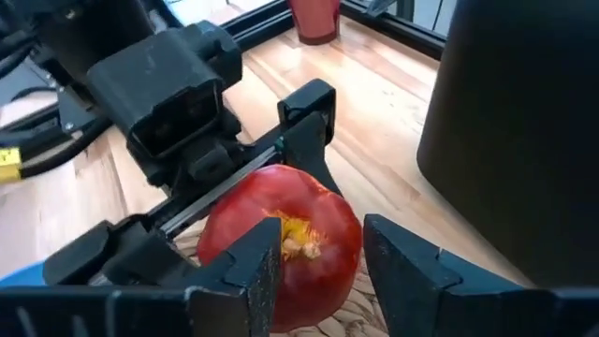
How far is the point at 374,54 beyond the point at 532,305 as seen from the camera?
14.0 inches
How far from the point at 269,24 is the point at 142,241?
16.2 inches
Compute the depth of the point at 525,116 in camera coordinates.
6.0 inches
